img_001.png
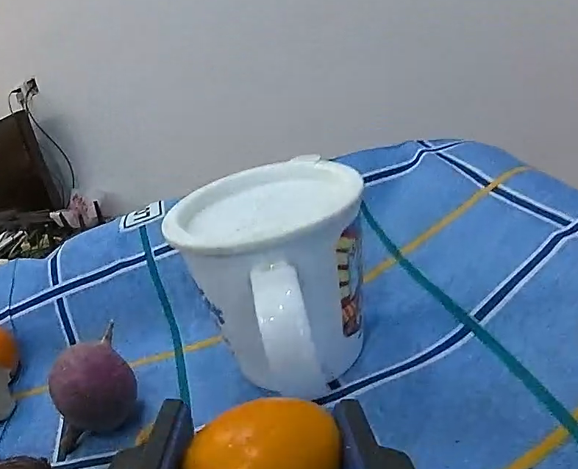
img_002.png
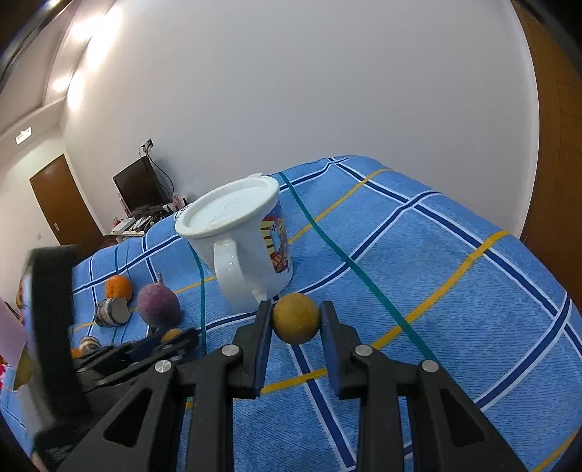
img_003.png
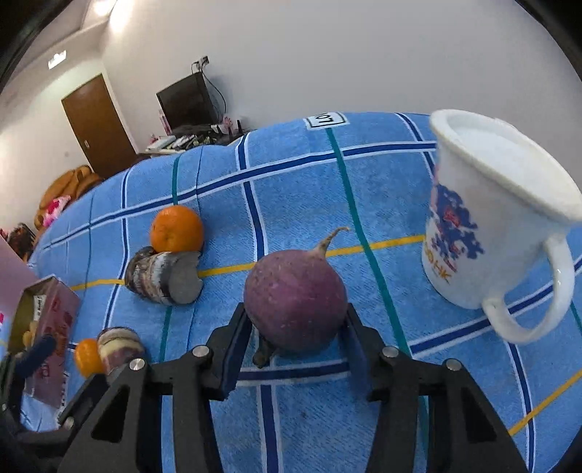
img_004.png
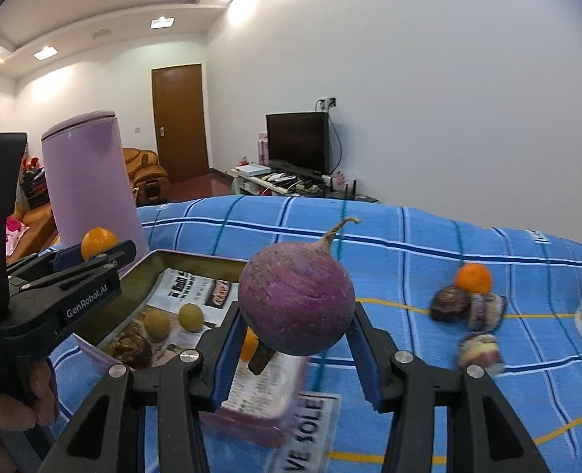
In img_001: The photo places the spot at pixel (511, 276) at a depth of 22 centimetres.
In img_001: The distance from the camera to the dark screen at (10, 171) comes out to 167 centimetres.
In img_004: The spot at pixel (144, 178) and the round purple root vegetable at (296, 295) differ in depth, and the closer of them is the round purple root vegetable at (296, 295).
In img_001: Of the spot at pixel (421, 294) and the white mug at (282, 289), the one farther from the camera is the spot at pixel (421, 294).
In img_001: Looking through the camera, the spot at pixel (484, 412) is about 17 centimetres away.
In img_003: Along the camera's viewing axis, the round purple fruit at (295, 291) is 9 centimetres out.
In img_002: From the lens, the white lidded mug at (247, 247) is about 17 centimetres away.
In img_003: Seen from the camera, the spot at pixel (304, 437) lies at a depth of 8 centimetres.
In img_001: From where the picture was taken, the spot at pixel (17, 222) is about 181 centimetres away.
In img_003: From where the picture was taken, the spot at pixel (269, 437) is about 9 centimetres away.
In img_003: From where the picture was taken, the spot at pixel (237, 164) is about 18 centimetres away.
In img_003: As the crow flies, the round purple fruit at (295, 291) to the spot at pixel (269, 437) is 8 centimetres.
